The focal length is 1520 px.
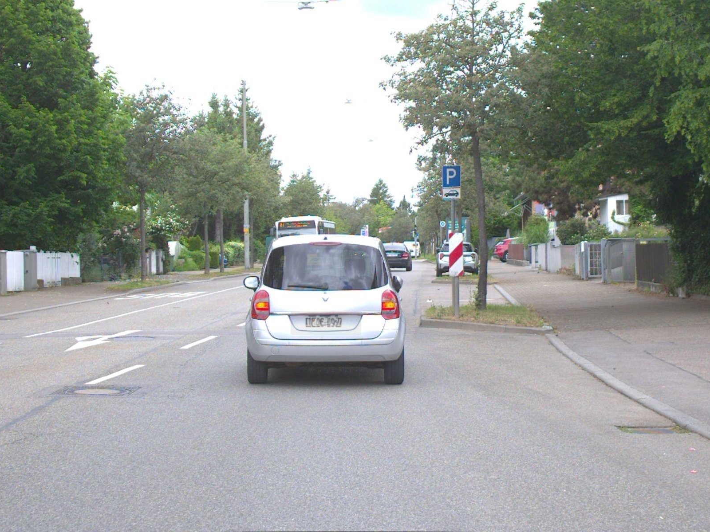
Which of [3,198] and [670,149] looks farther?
[3,198]

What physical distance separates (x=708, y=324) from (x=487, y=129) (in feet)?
17.4

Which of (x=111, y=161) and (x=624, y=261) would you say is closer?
(x=624, y=261)

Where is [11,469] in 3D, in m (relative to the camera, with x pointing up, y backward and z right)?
(-1.39, -10.46, -2.37)

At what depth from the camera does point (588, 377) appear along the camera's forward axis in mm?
17151

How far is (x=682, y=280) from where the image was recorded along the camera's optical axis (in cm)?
3259

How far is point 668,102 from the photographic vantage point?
25627 mm

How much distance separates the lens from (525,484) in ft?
31.7

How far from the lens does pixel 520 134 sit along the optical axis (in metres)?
26.8

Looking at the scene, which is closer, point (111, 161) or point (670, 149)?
point (670, 149)

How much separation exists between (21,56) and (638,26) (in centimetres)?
2755

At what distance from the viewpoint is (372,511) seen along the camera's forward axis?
868cm

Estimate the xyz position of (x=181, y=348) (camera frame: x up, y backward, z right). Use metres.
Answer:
(-1.18, -21.79, -2.49)

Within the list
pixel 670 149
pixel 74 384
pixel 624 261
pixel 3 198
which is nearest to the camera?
pixel 74 384

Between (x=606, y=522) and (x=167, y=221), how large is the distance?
64434 mm

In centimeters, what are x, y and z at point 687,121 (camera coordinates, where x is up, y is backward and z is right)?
(225, -2382, 519)

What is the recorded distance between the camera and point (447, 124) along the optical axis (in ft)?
89.8

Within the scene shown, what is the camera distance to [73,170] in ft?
162

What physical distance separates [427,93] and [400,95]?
2275 mm

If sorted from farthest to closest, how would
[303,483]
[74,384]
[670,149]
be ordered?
[670,149]
[74,384]
[303,483]

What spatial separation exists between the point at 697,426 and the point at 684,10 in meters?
13.5

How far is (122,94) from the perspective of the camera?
202 feet

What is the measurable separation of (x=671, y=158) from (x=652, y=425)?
15.6 metres
